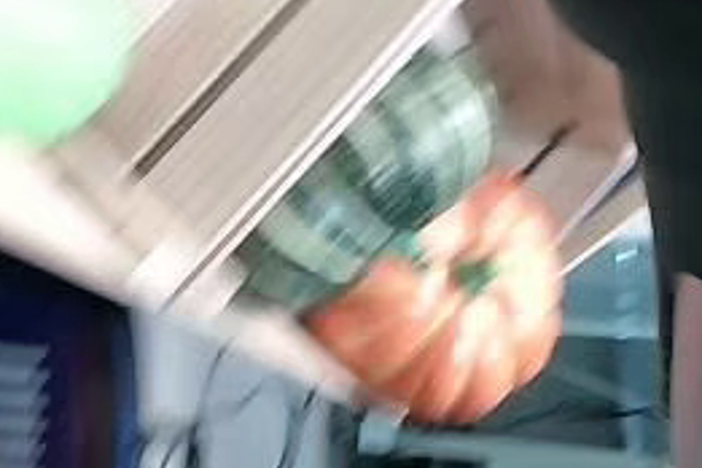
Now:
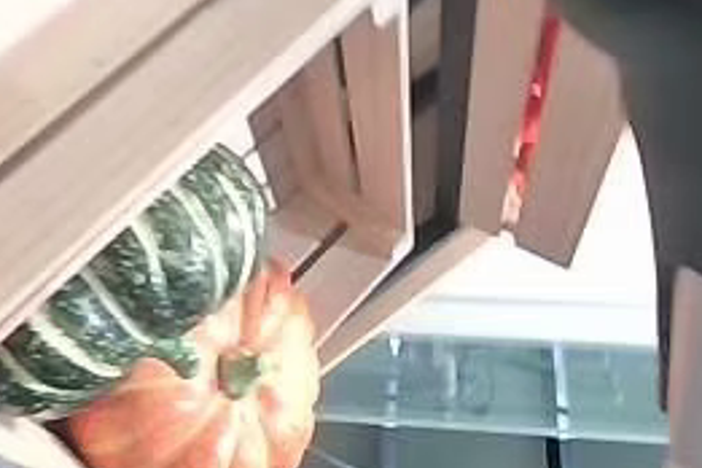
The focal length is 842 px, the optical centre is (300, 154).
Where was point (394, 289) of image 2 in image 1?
[634, 185]
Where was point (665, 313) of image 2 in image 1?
on the gripper
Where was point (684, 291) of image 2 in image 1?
on the gripper
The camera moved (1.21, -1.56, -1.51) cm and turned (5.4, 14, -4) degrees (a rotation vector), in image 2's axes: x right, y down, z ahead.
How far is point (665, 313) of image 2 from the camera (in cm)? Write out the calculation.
In image 1: it moves with the camera, so can't triangulate
Depth ≈ 7.7 cm
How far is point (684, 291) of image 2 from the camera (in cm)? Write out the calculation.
In image 1: it moves with the camera, so can't triangulate
Depth ≈ 7.3 cm
